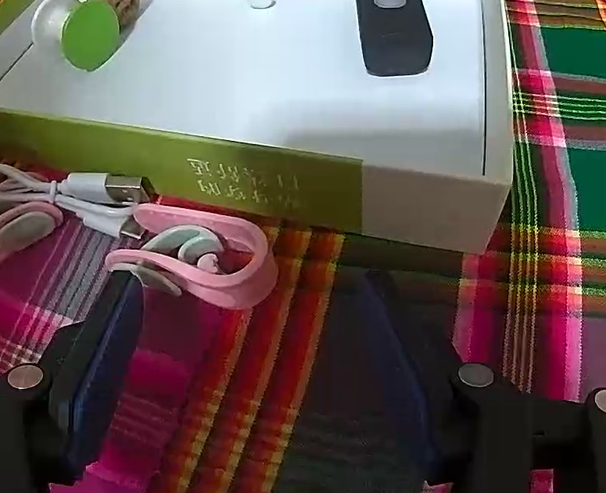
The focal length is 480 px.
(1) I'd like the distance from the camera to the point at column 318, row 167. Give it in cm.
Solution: 11.9 cm
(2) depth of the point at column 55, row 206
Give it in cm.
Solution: 15.0 cm
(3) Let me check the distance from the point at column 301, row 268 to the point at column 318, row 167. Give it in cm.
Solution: 3.6 cm
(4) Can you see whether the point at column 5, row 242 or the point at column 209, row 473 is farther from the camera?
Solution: the point at column 5, row 242
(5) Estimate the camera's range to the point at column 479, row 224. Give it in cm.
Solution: 12.3 cm
